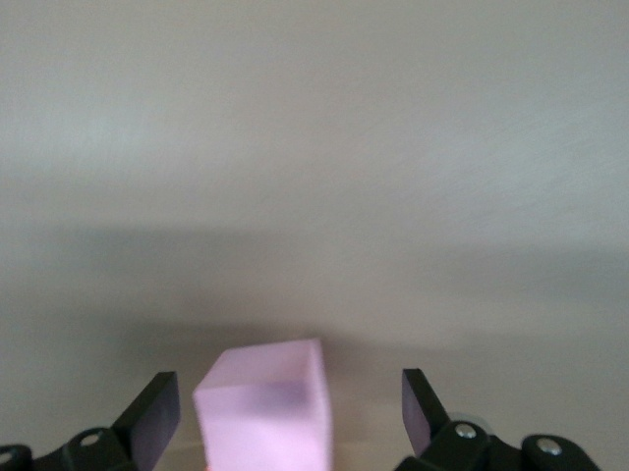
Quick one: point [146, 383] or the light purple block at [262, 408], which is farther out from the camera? point [146, 383]
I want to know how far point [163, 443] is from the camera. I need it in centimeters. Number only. 13.3
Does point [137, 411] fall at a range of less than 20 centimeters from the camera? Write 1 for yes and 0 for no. 1
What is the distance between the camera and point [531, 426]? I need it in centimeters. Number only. 21.9
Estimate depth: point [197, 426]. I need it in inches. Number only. 9.4
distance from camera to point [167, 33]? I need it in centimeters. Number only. 22.5
